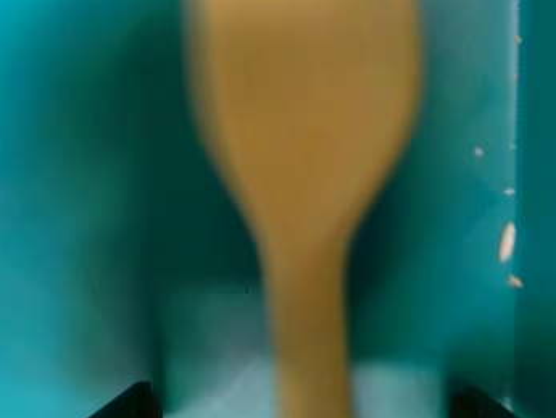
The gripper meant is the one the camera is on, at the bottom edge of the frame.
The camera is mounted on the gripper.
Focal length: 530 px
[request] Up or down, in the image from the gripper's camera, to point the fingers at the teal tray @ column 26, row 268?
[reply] up
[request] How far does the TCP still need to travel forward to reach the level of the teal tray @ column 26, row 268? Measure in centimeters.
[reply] 1.1 cm
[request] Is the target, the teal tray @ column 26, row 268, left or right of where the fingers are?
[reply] left
